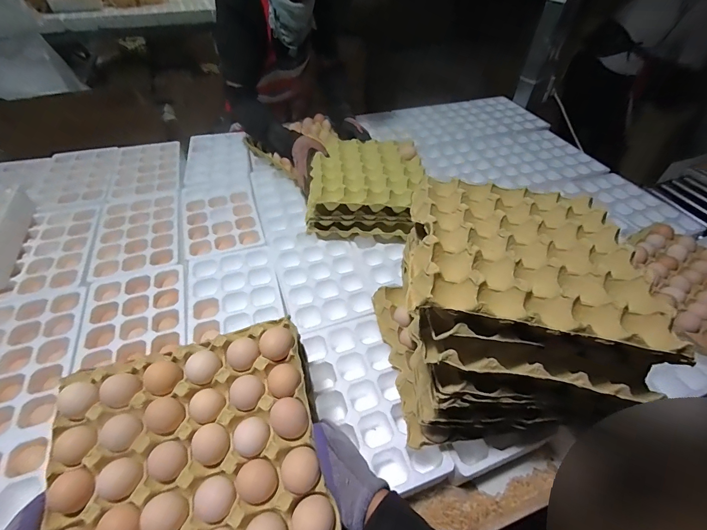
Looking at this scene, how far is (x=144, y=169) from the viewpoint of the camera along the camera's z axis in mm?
1047

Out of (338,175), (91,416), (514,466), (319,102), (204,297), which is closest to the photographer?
(91,416)

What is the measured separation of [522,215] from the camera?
504mm

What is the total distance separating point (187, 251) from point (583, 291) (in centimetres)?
77.8

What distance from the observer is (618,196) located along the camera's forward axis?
1.064 metres

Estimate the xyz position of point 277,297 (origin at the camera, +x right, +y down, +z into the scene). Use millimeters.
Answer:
(-159, 67, 721)

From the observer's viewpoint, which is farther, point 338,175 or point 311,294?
point 338,175

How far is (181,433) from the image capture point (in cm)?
39.3

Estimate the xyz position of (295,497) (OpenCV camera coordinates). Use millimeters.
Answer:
(-60, 238, 353)

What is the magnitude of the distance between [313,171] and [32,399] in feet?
2.246

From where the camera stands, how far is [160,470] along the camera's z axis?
37.5cm

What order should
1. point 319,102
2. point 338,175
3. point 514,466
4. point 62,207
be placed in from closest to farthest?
point 514,466 → point 338,175 → point 62,207 → point 319,102

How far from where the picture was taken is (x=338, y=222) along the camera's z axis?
0.816 m

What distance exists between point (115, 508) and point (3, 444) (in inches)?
13.13

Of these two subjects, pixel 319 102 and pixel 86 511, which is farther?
pixel 319 102

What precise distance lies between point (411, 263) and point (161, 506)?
0.376 m

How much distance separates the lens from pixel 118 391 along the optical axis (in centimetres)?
42.3

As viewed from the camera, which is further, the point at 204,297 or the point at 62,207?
the point at 62,207

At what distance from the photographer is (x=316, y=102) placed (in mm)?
1332

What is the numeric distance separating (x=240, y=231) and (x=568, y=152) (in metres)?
1.197

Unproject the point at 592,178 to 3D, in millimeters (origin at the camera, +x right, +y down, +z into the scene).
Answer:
(790, -287, 1141)

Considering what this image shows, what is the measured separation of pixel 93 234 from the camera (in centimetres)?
84.7

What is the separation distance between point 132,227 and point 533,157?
1.268 metres
